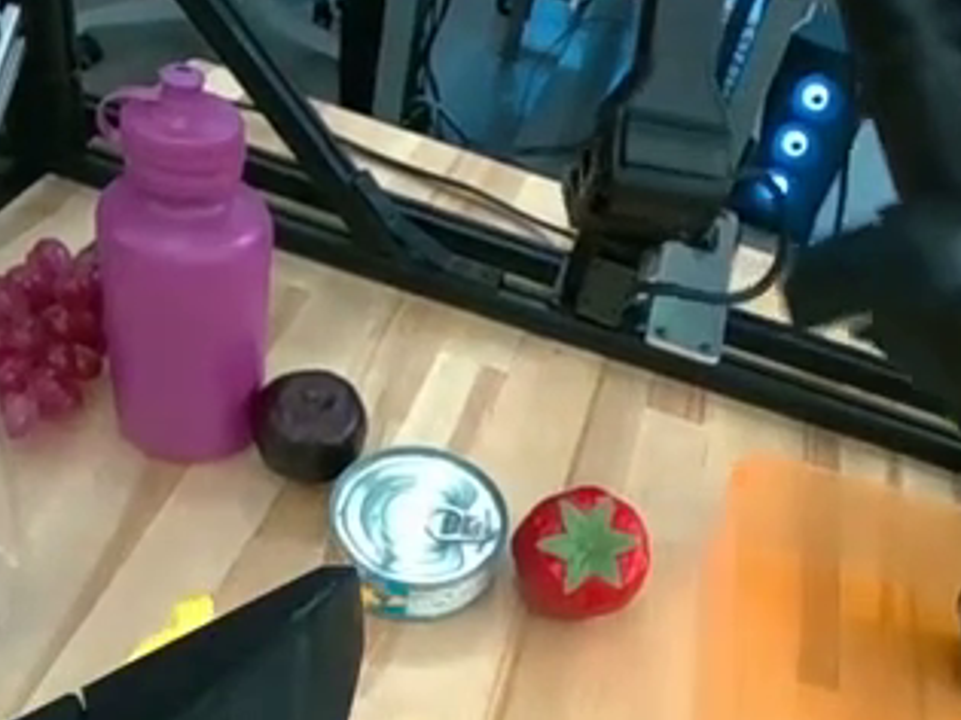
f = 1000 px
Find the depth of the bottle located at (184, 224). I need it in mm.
It's about 415 mm away.
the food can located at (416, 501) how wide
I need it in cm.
Best guess: 8.0 cm.
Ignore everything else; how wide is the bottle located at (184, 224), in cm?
It's about 7.0 cm across.
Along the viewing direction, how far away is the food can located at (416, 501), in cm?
Maybe 48.3 cm.
